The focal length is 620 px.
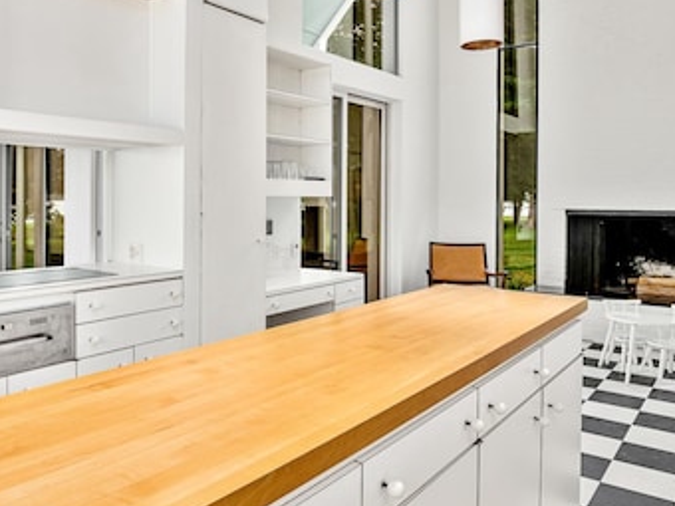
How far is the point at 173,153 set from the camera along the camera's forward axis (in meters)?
3.15

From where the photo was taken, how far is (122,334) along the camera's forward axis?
9.27 ft

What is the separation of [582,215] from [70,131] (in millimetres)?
4871

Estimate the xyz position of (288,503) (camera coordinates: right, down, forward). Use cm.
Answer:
(-8, 38, 99)

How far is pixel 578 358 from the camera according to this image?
2.57 meters

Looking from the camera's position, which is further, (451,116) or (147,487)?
(451,116)

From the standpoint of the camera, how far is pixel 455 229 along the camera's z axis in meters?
6.71

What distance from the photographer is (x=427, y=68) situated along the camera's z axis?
643cm

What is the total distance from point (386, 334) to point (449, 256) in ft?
14.4

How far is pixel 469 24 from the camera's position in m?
2.54

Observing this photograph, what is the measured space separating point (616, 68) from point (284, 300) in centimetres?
393

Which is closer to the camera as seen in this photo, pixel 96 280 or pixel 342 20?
pixel 96 280

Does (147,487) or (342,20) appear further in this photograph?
(342,20)

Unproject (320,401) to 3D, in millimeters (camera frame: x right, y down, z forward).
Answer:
(-39, 287, 1245)

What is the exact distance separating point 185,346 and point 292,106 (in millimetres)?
2275

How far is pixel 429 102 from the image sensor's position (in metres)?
6.49

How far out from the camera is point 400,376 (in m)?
1.43

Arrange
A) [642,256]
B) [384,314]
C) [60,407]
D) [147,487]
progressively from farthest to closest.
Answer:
1. [642,256]
2. [384,314]
3. [60,407]
4. [147,487]

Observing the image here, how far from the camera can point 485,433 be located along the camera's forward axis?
1719mm

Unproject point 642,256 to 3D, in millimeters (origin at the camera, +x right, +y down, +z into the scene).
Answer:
(2679, 5, 5889)

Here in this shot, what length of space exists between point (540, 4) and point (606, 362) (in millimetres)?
3376

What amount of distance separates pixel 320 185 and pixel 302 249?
2.65ft

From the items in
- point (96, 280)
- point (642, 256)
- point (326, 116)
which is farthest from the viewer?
point (642, 256)
